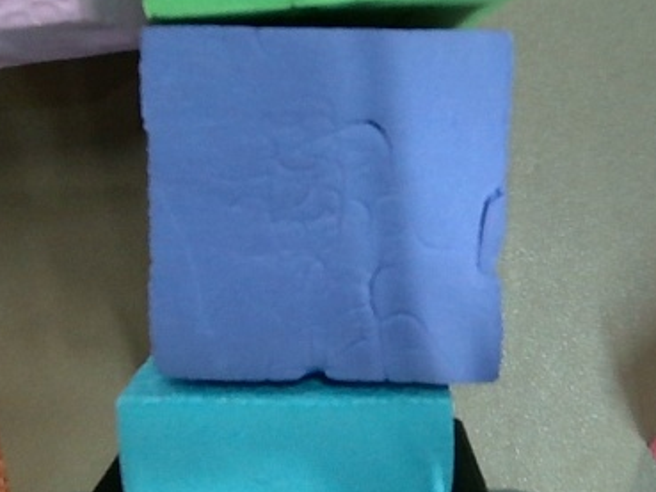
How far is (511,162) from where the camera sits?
0.547 ft

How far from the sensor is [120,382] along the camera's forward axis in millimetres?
184

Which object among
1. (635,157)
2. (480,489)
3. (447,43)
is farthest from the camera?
(635,157)

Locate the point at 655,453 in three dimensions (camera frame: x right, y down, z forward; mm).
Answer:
(83, 53, 175)

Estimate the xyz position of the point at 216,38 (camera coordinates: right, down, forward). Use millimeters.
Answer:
(-17, -32, 105)

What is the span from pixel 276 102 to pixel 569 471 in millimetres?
132

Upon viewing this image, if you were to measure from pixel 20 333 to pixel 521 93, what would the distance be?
5.54 inches

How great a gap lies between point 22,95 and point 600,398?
16.4 centimetres

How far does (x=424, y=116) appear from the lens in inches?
4.18

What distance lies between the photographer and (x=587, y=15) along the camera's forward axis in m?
0.157

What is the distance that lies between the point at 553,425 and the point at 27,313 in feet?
0.456

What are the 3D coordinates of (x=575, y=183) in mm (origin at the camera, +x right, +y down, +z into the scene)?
(60, -15, 166)

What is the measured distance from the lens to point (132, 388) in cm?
12.3

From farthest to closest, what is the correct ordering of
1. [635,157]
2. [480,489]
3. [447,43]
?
[635,157] → [480,489] → [447,43]

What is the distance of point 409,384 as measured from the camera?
0.394 feet

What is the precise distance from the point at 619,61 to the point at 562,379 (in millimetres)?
81

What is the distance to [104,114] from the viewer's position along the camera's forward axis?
0.555 feet

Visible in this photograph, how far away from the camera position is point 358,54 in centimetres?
10.5

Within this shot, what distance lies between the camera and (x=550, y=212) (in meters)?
0.168

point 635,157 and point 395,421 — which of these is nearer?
point 395,421

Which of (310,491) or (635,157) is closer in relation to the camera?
(310,491)

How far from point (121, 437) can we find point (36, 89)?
3.67 inches

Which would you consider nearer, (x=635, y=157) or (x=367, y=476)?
(x=367, y=476)
